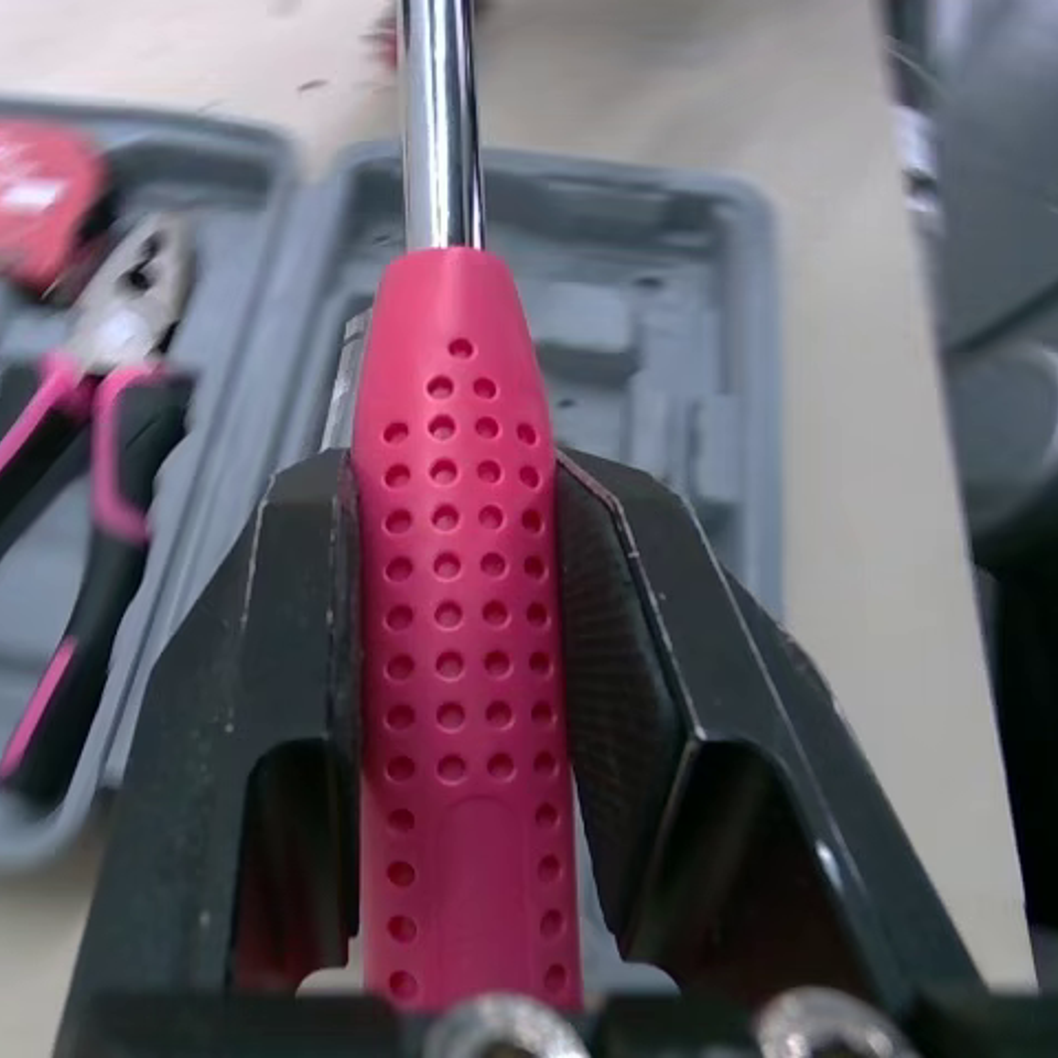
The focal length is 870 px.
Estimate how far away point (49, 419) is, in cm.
21.9
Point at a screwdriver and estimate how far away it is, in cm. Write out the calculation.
Location: (463, 761)
Edge pixels: (361, 506), (555, 502)
Span in the image = √((555 − 361)² + (506 − 502)²) = 194 px
True span ≈ 1.9 cm
Depth = focal length × true span / span in the image = 870 × 1.9 / 194 = 8.5 cm
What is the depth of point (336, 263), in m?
0.241
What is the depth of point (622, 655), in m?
0.065
